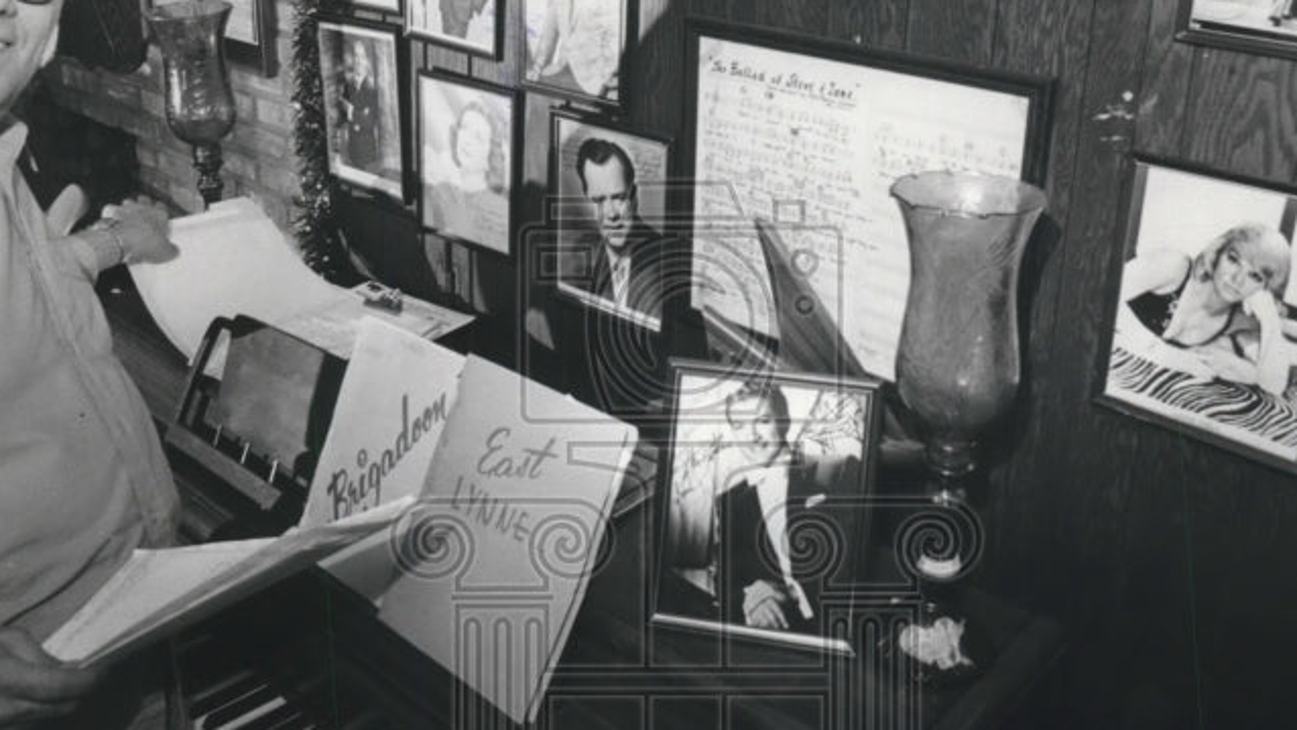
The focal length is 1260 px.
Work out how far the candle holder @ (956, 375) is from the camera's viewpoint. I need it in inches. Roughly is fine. 40 in
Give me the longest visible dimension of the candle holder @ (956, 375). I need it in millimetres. 397 mm
